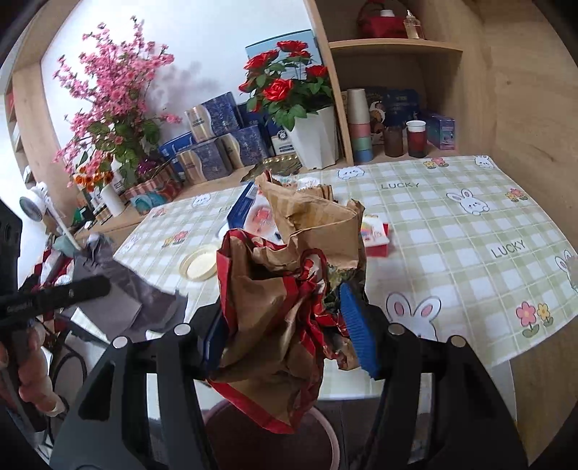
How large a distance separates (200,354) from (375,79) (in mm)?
994

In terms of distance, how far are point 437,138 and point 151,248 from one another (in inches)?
38.57

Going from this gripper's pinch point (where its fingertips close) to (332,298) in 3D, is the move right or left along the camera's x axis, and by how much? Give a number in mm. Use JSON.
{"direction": "right", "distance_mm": 22}

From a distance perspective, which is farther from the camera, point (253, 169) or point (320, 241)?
point (253, 169)

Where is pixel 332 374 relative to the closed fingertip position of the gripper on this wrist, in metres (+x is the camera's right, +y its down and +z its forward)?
(0.046, 0.118, 0.073)

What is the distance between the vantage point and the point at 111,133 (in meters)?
0.781

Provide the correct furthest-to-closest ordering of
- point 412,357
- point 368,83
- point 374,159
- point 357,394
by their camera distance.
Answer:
point 368,83
point 374,159
point 357,394
point 412,357

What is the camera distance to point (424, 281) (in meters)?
0.258

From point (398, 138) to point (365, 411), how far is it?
0.856m

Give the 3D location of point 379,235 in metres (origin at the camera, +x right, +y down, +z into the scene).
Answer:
(0.134, 0.006, 0.312)

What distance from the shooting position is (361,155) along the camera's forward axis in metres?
0.637

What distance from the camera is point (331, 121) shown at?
0.601m

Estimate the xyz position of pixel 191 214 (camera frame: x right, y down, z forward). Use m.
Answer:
(-0.291, -0.052, 0.615)

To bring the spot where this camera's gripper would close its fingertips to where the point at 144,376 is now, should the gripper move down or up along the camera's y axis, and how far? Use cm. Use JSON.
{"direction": "down", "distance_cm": 1.9}

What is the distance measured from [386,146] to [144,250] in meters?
0.812

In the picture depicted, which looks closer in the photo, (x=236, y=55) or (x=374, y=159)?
(x=374, y=159)

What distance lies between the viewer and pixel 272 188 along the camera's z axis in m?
0.145

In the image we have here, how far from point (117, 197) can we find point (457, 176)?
5.199ft

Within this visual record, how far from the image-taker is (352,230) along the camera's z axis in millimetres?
118

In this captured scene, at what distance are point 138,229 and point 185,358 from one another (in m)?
0.786

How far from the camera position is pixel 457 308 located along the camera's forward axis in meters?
0.208

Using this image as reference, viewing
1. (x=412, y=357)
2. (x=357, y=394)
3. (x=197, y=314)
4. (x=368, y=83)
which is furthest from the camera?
(x=368, y=83)

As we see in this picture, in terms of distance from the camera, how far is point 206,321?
0.268ft

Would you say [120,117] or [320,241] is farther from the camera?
[120,117]

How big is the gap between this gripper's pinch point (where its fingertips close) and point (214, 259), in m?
0.323

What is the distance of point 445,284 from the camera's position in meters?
0.241

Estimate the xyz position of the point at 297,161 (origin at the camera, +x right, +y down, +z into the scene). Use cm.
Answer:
(3.0, -25.7, 79.1)
